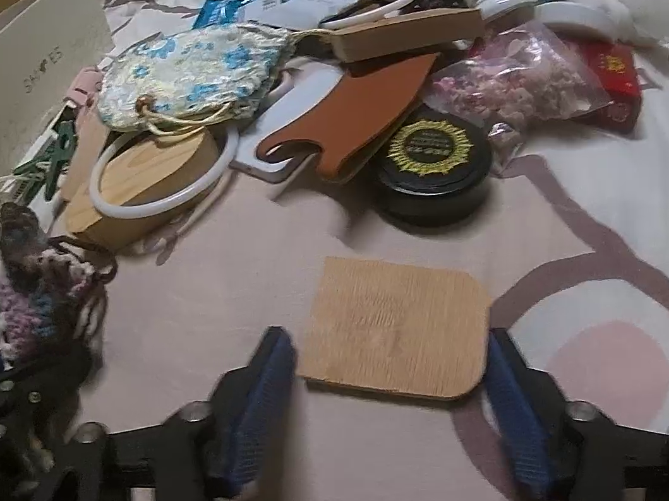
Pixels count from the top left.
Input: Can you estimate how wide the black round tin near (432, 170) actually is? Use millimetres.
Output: 41 mm
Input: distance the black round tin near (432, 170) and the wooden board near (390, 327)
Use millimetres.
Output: 56 mm
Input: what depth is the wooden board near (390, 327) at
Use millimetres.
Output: 114 mm
